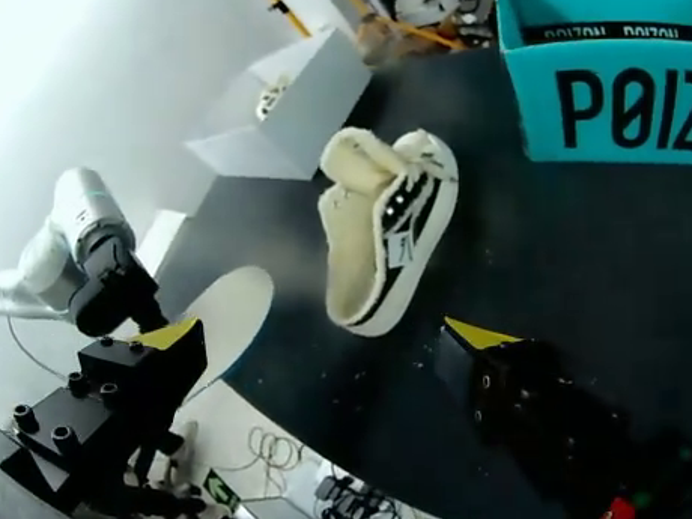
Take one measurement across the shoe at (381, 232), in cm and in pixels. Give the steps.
Real size ≈ 13.1 cm
Edges: (325, 231), (442, 234)
Size in pixels = √((442 - 325)² + (234 - 231)²) = 117 px
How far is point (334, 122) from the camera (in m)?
0.591
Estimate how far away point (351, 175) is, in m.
0.349
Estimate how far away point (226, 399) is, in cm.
136.9
